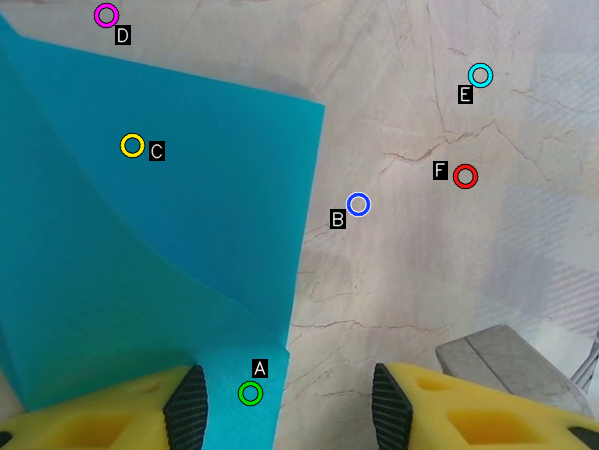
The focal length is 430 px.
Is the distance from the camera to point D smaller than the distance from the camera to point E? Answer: yes
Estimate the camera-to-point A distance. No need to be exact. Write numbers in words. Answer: one hundred four millimetres
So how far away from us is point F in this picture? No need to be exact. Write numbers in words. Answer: one hundred fifty-nine millimetres
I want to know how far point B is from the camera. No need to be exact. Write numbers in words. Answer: one hundred eighteen millimetres
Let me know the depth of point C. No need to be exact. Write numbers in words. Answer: sixty-eight millimetres
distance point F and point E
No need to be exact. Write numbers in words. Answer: thirty-five millimetres
